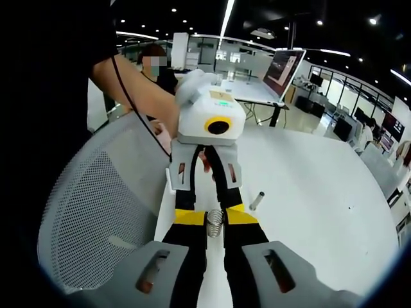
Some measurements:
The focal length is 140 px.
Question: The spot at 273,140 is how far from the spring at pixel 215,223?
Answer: 49.5cm

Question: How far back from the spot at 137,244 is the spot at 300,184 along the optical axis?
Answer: 15.6cm

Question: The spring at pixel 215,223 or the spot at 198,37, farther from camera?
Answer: the spot at 198,37

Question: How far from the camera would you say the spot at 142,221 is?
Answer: 22.1cm

